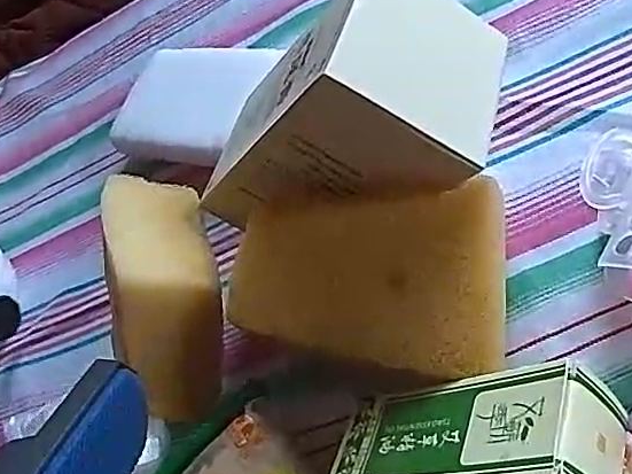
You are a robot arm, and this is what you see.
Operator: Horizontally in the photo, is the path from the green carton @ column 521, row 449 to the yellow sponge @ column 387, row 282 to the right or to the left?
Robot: Left.
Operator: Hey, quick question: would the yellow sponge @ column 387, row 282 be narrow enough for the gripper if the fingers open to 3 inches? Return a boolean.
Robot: True
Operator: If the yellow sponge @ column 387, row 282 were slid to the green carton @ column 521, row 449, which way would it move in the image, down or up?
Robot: Down.
